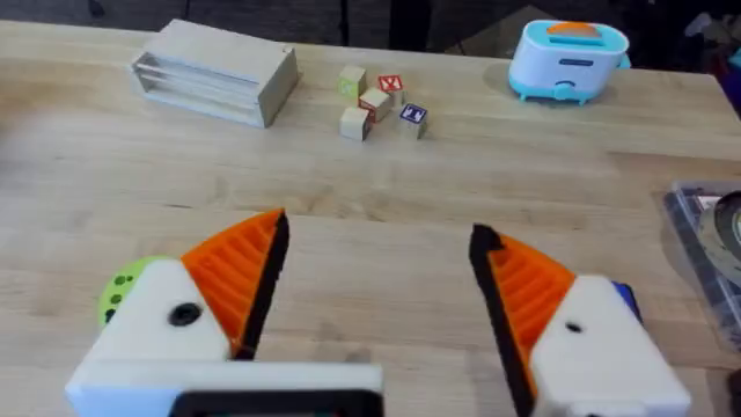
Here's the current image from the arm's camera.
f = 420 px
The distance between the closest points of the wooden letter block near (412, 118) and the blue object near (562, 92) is 142 millimeters.
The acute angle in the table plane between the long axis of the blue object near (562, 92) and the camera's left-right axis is 12°.
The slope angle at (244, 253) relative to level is 23°.
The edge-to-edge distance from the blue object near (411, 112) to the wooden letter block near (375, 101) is 25 millimeters.
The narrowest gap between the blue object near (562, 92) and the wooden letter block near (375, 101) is 172 millimeters.
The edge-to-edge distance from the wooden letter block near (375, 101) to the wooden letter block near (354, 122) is 10 millimeters.
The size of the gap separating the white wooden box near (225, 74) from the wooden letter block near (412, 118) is 158 millimeters.
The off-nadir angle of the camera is 34°.
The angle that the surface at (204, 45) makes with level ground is 2°.
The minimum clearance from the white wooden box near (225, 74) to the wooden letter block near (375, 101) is 100 millimeters.
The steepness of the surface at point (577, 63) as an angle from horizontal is 87°.
